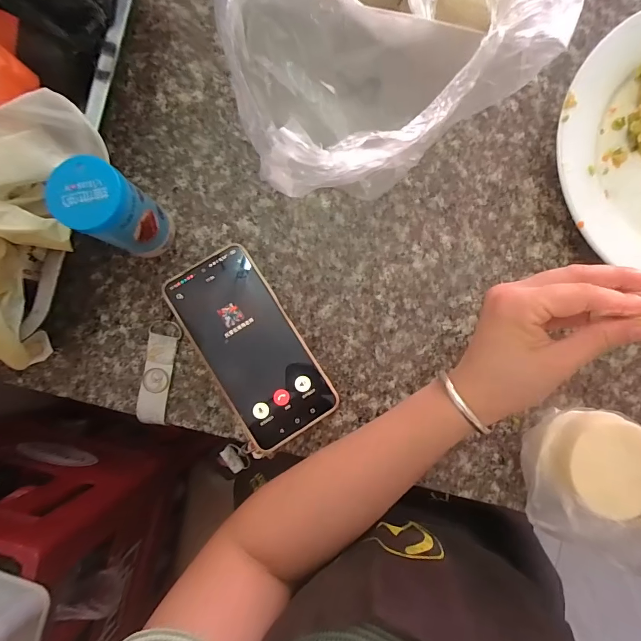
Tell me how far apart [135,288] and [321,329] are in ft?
0.55

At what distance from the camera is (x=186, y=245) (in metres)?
0.34

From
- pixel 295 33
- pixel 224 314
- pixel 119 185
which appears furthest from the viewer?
pixel 224 314

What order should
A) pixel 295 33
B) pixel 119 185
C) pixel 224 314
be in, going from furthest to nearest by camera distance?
pixel 224 314 → pixel 119 185 → pixel 295 33

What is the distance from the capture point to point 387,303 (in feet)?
1.08

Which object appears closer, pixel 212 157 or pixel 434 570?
pixel 434 570

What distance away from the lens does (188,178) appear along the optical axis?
0.34 metres

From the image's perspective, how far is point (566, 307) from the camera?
0.22 meters

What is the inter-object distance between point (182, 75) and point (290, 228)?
17.0 cm

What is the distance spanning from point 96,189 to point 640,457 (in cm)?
40.8

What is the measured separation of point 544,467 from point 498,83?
0.831ft

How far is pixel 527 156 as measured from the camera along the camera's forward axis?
33.2 centimetres

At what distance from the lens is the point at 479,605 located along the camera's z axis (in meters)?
0.25

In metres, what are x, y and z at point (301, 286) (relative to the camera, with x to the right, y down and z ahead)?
(-0.016, -0.029, 0.335)

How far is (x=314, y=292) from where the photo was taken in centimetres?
33.4

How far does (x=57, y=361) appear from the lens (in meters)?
0.34

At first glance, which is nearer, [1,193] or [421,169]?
[1,193]

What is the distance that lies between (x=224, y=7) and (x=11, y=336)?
271 mm

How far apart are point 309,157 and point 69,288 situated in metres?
0.29

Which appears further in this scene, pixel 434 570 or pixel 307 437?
pixel 307 437

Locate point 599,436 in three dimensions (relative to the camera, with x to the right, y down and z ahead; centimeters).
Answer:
(19.5, 8.1, 26.1)

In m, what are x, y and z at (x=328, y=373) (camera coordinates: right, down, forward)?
(0.007, 0.045, 0.325)

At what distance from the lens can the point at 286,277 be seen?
1.103ft
